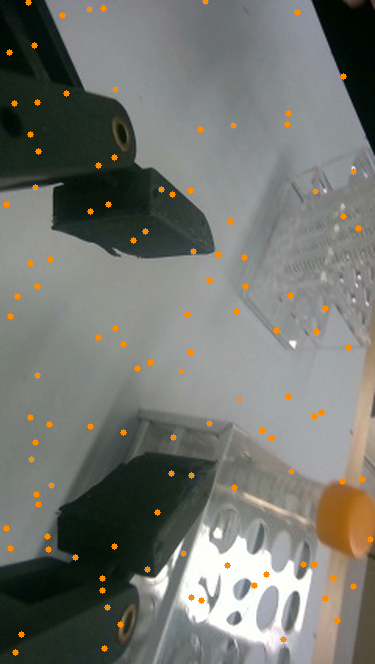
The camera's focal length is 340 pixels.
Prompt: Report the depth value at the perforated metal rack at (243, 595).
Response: 0.145 metres.

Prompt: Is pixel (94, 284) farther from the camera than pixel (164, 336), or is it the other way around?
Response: Pixel (164, 336).

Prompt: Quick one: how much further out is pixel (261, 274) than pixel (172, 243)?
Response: 0.194 metres.

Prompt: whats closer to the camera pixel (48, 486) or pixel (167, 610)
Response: Pixel (167, 610).

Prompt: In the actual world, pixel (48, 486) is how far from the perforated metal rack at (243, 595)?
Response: 0.101 metres.

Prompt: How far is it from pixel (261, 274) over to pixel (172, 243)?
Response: 0.207 metres.

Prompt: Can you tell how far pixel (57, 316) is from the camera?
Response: 0.173 metres.

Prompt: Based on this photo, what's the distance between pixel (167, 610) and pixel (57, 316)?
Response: 0.134 metres.

